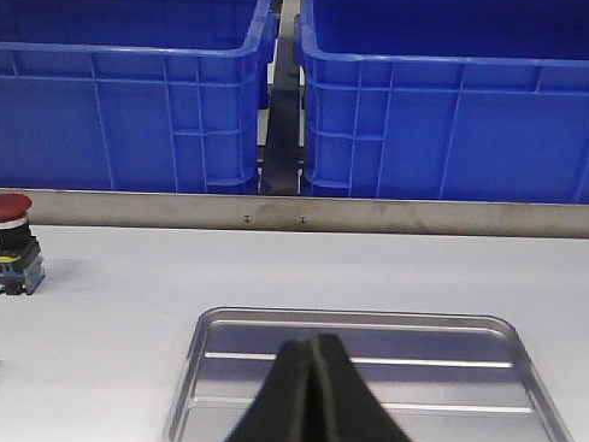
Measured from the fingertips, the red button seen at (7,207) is 41.4 centimetres away.
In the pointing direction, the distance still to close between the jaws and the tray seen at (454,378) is 24.3 centimetres.
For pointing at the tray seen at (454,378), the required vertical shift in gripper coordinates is down.
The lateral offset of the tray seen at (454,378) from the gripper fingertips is 10.0 centimetres to the right.
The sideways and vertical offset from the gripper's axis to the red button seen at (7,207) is 23.0 centimetres to the left and 8.1 centimetres down.
